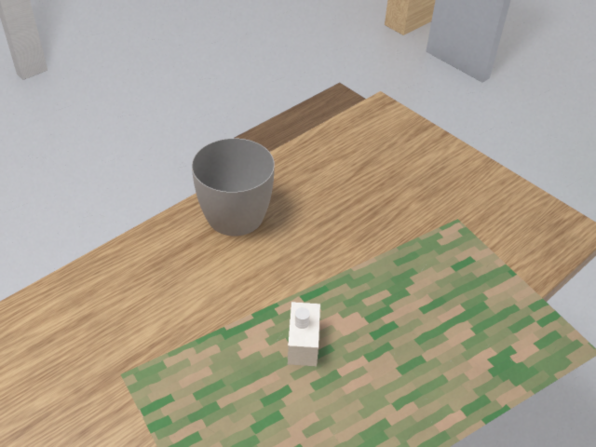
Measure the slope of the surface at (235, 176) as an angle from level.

Around 78°

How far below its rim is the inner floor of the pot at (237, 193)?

Around 4.1 in

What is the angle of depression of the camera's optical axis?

Around 45°

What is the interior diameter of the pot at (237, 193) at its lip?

Around 4.7 in

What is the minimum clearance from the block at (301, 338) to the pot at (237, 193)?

Around 6.5 in

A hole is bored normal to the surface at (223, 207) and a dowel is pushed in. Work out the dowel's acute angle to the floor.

Around 5°

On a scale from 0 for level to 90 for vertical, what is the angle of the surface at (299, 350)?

Around 88°

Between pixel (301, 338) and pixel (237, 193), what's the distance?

Around 9.1 in

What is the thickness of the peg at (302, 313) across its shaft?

Around 0.8 in

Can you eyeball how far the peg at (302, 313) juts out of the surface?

Around 0.8 in

